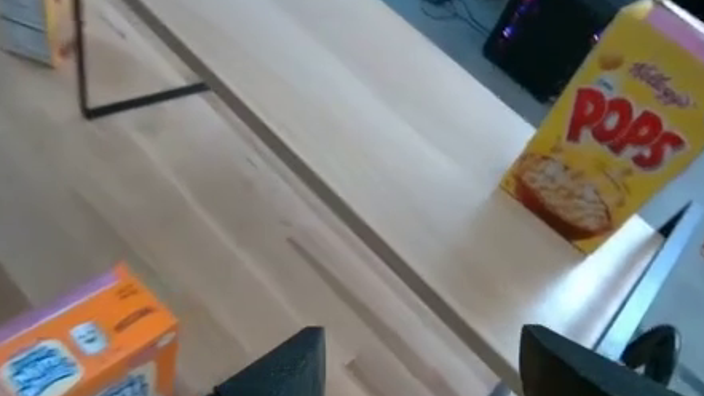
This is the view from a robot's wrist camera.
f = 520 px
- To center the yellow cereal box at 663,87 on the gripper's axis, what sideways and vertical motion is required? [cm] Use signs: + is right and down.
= [12.7, -4.7]
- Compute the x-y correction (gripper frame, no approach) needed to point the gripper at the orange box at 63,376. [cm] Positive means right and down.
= [-12.9, 5.2]
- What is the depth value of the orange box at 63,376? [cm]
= 19.2
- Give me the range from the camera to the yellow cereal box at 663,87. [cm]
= 25.0
